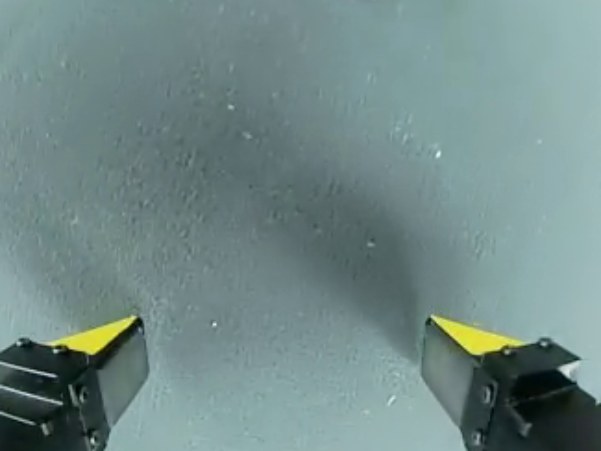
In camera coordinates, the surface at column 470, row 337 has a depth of 92 mm.
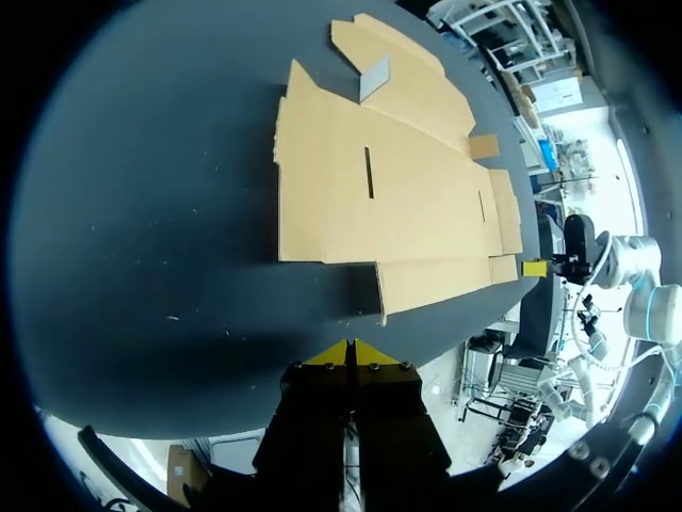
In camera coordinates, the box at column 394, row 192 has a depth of 177 mm.
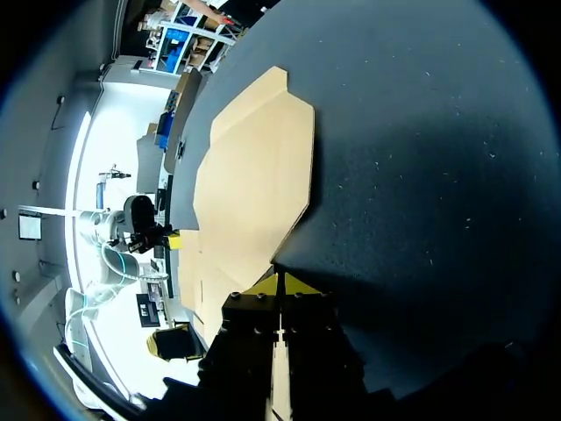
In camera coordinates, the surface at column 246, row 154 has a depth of 167 mm.
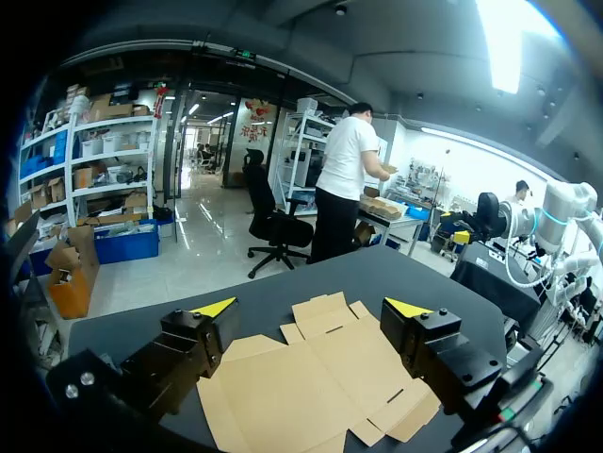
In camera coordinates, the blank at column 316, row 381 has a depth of 264 mm.
